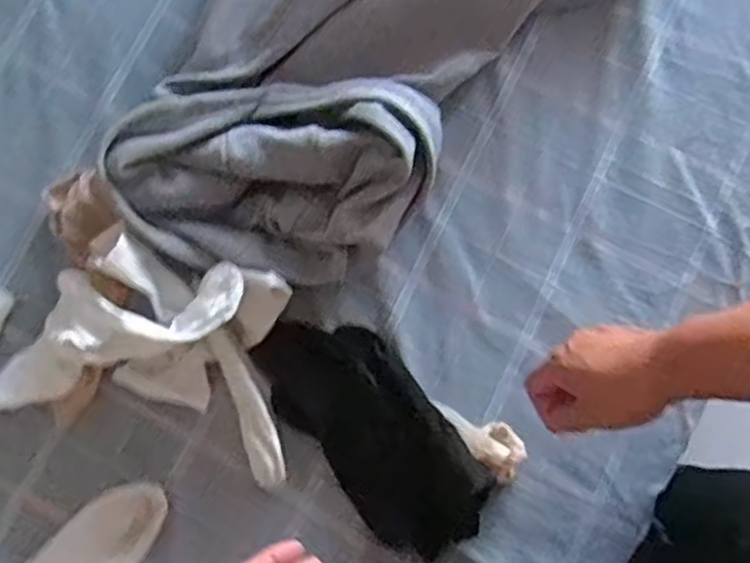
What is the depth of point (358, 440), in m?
0.671
